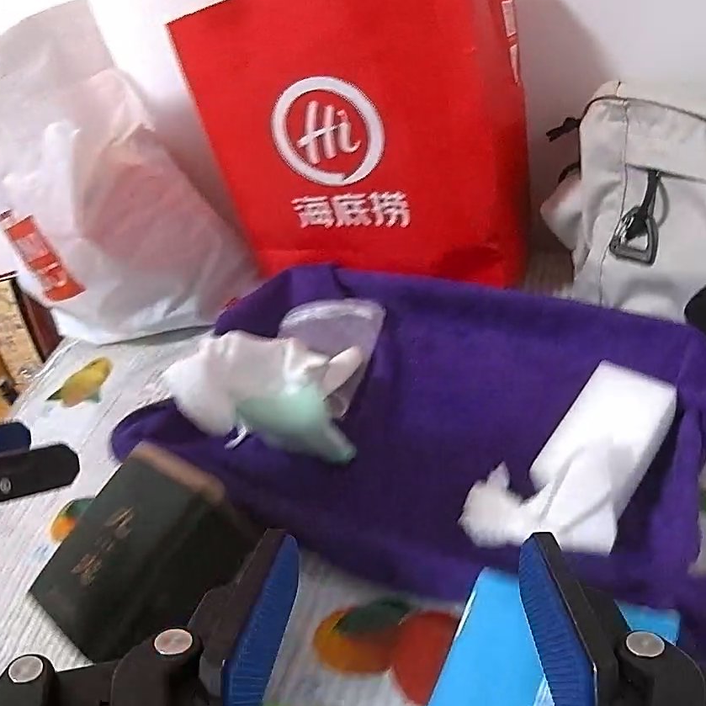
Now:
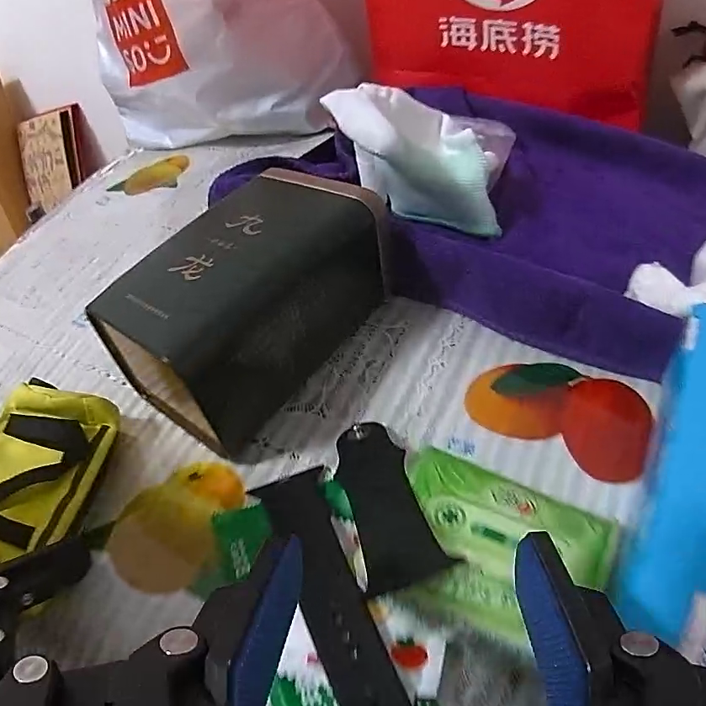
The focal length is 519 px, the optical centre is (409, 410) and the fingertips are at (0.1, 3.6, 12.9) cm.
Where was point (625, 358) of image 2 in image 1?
[448, 595]
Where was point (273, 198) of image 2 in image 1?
[141, 487]
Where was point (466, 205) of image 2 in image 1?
[313, 441]
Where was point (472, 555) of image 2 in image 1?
out of view
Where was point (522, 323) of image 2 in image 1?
[358, 571]
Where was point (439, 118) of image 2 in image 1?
[283, 350]
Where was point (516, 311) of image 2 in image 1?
[351, 561]
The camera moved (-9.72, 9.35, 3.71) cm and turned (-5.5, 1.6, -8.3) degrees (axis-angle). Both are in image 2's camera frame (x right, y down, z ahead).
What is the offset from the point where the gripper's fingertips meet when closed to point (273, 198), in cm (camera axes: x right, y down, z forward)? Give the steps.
Match in image 1: (141, 487)
Lens distortion: too large to triangulate
Depth by eye ≈ 22.0 cm
Right of the camera ≈ -6.3 cm
Down from the camera ≈ -9.8 cm
From the fingertips = (right, down, depth) − fingertips = (-6.3, -9.8, 22.0) − (0.1, 3.6, 12.9) = (-6.4, -13.4, 9.1) cm
Between the fingers? no
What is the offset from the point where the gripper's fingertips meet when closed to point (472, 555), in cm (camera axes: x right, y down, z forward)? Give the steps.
Match in image 1: out of view, so can't triangulate
Depth by eye ≈ 15.1 cm
Right of the camera ≈ 1.9 cm
Down from the camera ≈ 4.4 cm
From the fingertips = (right, down, depth) − fingertips = (1.9, 4.4, 15.1) − (0.1, 3.6, 12.9) = (1.8, 0.8, 2.2) cm
Between the fingers? no
